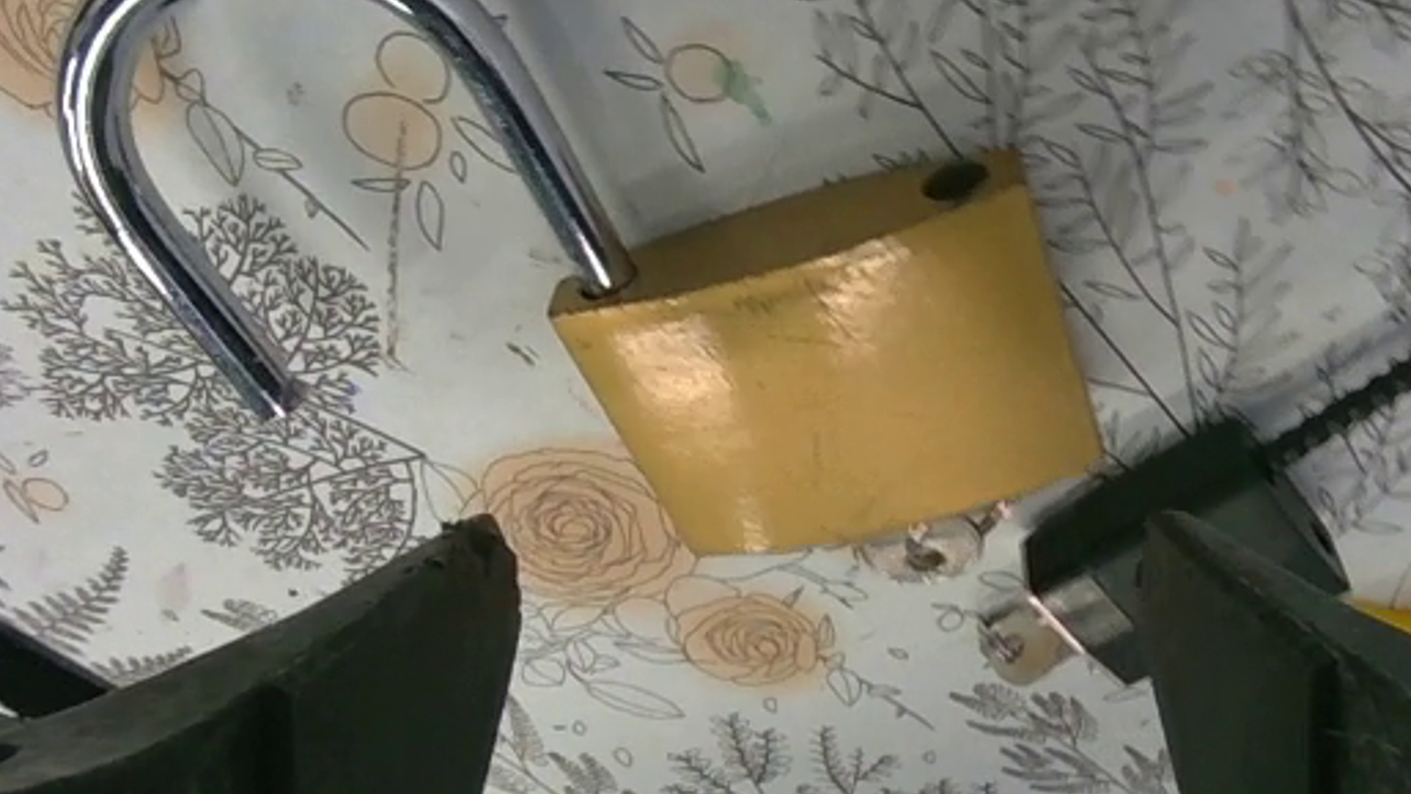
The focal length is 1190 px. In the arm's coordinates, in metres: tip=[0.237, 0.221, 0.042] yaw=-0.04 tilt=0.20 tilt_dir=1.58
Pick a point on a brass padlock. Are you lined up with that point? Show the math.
Brass padlock: at (811, 355)
Where the gripper would land: (828, 425)
Offset right in the picture ~ -0.003 m
Offset up in the picture ~ 0.013 m
Picture right, in the arm's axes = (cos(yaw), sin(yaw)) = (cos(-0.04), sin(-0.04)) = (0.999, -0.040)
Picture up, in the arm's axes = (-sin(yaw), cos(yaw)) = (0.040, 0.999)
Move = offset right * picture right + offset up * picture up = -0.003 * (0.999, -0.040) + 0.013 * (0.040, 0.999) = (-0.002, 0.013) m
Target = tip + move = (0.237, 0.221) + (-0.002, 0.013) = (0.235, 0.234) m
Distance to move = sqrt((-0.002)**2 + 0.013**2) = 0.013 m
Lined up (within 0.02 m)? 0.013 < 0.02, so yes
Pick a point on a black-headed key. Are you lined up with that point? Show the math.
Black-headed key: at (1107, 512)
Where the gripper would land: (828, 425)
Offset right in the picture ~ 0.044 m
Offset up in the picture ~ -0.028 m
Picture right, in the arm's axes = (cos(yaw), sin(yaw)) = (cos(-0.04), sin(-0.04)) = (0.999, -0.040)
Picture up, in the arm's axes = (-sin(yaw), cos(yaw)) = (0.040, 0.999)
Move = offset right * picture right + offset up * picture up = 0.044 * (0.999, -0.040) + (-0.028) * (0.040, 0.999) = (0.043, -0.030) m
Target = tip + move = (0.237, 0.221) + (0.043, -0.030) = (0.280, 0.191) m
Distance to move = sqrt(0.043**2 + (-0.030)**2) = 0.052 m
Lined up (within 0.02 m)? 0.052 >= 0.02, so no
